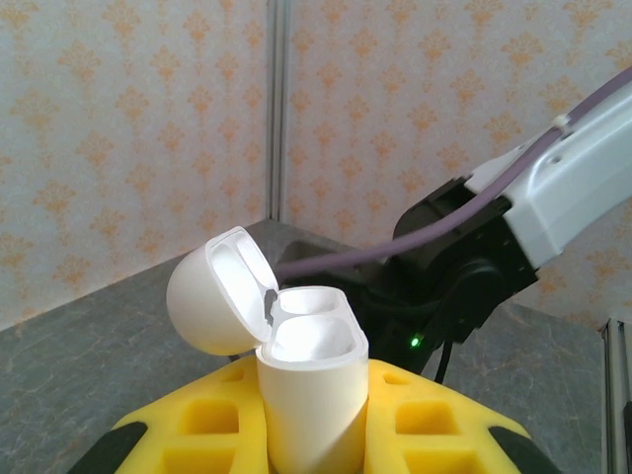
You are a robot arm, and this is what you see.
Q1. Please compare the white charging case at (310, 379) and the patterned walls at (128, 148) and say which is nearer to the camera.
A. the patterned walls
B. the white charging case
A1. B

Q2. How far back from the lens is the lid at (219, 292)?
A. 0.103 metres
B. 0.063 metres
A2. B

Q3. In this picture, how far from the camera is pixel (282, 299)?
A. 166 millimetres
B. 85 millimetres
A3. B

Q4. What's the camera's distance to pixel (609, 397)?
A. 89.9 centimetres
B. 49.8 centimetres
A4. B

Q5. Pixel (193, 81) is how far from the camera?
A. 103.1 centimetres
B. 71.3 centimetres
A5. B

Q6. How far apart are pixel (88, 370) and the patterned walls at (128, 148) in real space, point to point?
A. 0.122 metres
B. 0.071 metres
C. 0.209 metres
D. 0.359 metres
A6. D

